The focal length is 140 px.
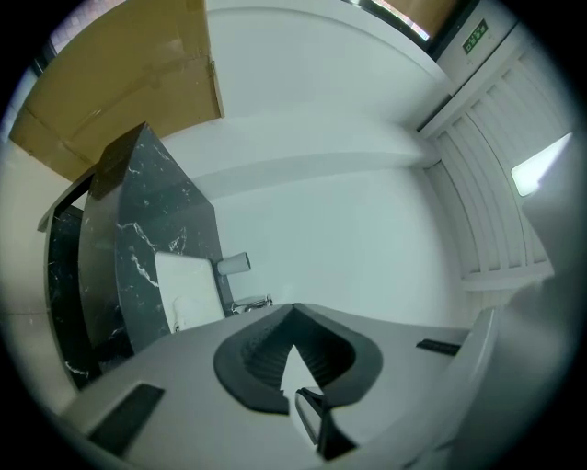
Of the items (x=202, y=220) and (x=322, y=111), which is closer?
(x=202, y=220)

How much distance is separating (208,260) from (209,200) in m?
0.398

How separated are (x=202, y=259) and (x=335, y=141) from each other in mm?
907

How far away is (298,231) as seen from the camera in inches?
30.43

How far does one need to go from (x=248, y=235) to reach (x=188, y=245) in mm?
360

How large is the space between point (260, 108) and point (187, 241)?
0.831 meters

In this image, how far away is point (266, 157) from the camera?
60.6 cm

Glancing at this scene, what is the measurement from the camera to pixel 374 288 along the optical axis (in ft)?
2.497

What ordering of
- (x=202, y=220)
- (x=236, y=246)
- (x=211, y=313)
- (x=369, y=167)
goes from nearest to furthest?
(x=211, y=313) < (x=202, y=220) < (x=236, y=246) < (x=369, y=167)

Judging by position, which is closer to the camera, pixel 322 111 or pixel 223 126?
pixel 223 126

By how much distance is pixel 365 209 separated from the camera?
87.8 cm

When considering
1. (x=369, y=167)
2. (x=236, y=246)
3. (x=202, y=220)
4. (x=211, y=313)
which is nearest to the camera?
(x=211, y=313)

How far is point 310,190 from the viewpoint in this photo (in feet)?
2.763

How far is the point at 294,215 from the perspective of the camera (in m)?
0.791

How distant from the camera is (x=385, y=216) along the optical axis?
0.897 metres

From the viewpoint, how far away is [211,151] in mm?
568

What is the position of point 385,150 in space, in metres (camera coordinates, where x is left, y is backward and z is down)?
(-0.642, -0.778, -0.595)

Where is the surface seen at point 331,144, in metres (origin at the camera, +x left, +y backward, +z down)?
(-0.216, -0.691, -0.513)

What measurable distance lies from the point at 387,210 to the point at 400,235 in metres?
0.211

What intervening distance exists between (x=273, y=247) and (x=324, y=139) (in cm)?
68.1

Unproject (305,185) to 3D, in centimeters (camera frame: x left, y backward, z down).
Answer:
(-7.8, -84.7, -31.5)

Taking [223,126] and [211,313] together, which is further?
[223,126]

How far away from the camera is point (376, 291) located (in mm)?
760
